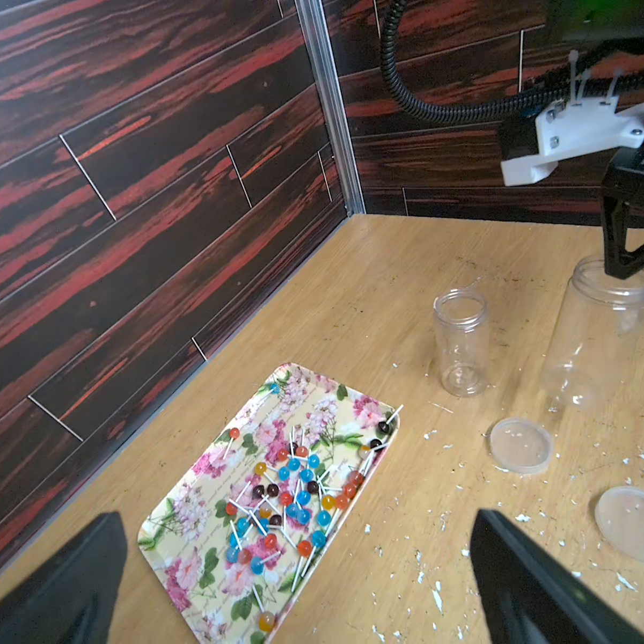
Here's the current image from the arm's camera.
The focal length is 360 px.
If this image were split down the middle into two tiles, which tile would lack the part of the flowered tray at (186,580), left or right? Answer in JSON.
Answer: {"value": "right"}
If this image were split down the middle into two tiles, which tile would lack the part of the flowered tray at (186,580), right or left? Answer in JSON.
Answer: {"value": "right"}
